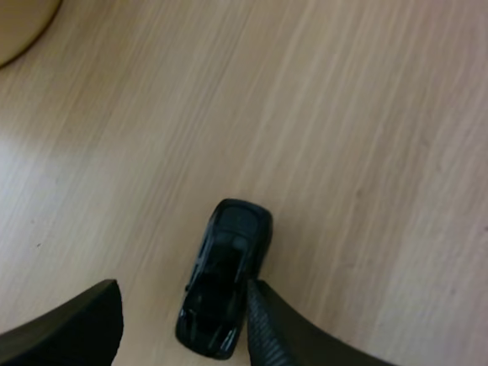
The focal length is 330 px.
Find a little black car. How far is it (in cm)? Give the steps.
Position in the image: (224, 283)
Edges: (198, 353), (248, 202)
Size in pixels = sqrt((248 - 198)^2 + (353 - 202)^2) = 159 px
True size ≈ 6.6 cm
Distance = focal length * true size / size in pixels = 330 * 6.6 / 159 = 13.7 cm
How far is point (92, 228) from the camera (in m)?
0.168
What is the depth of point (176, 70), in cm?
17.4
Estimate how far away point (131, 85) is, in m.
0.178
